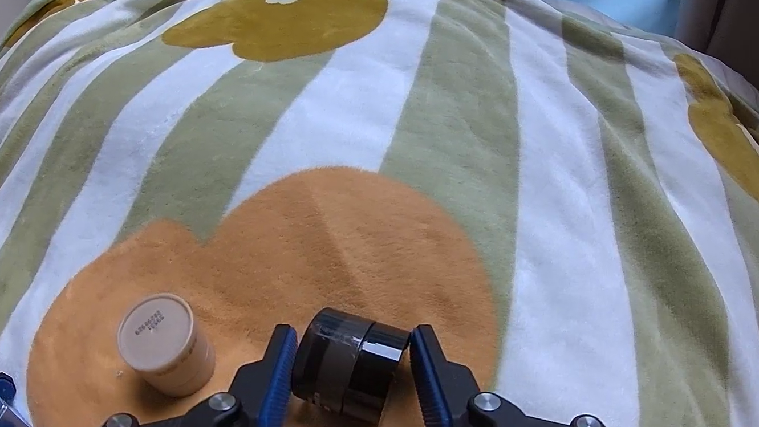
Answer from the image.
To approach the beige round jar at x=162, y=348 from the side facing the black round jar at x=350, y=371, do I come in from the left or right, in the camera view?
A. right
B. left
A
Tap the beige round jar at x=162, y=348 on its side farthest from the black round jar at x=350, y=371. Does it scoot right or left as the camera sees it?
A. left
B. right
B
